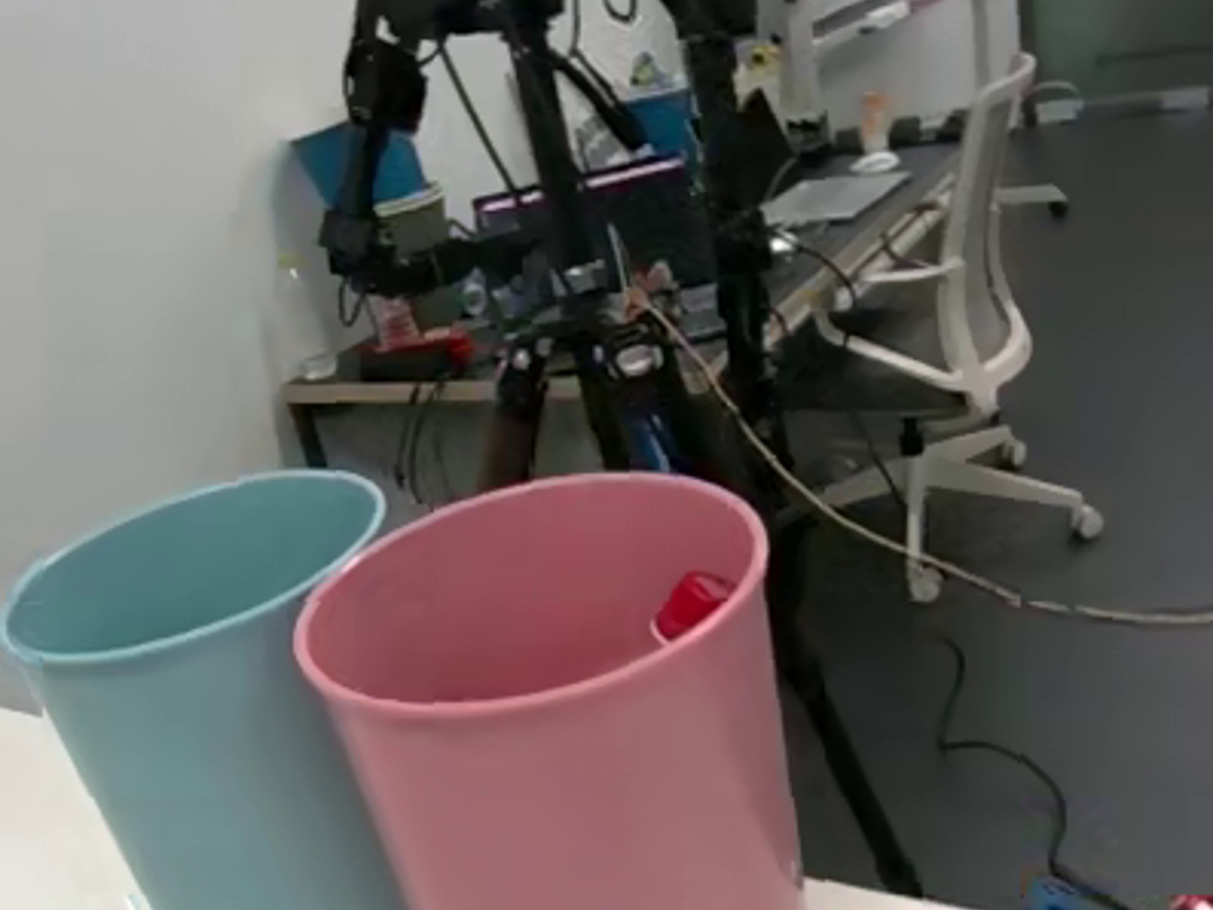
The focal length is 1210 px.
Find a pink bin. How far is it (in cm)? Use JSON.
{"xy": [585, 850], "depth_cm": 36.9}
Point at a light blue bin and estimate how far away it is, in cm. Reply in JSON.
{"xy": [233, 768], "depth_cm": 45.9}
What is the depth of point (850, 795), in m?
1.397
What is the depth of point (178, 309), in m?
1.833
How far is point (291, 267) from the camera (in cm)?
202.3
